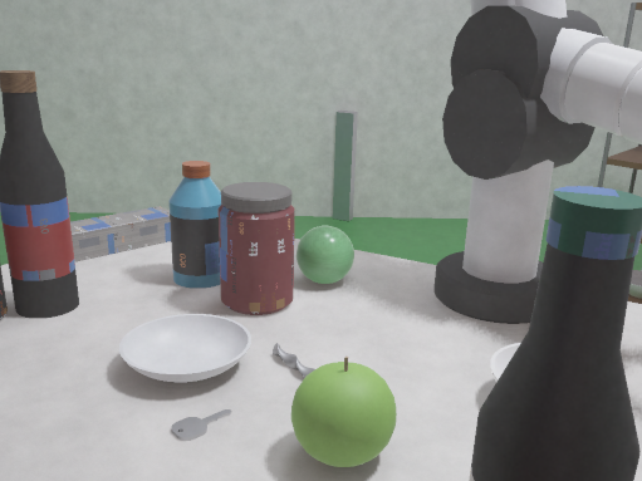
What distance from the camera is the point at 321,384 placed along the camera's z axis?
16.29 inches

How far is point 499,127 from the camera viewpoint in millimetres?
601

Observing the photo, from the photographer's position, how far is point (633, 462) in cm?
22.3

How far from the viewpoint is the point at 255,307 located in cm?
64.5

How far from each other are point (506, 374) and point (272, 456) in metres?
0.247

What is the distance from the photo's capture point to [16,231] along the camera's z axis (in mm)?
606

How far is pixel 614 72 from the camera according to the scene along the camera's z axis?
1.752 ft

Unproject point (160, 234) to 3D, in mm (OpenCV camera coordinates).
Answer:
(-212, -8, 852)

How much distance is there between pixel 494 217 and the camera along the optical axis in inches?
25.47

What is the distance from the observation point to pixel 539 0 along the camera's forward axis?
59.2 centimetres

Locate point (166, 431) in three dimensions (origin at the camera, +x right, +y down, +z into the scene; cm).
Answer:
(-11.2, 13.9, 46.4)

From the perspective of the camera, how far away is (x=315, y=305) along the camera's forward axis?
680mm

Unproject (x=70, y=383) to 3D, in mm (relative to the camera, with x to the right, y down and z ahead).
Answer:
(-203, 117, 523)
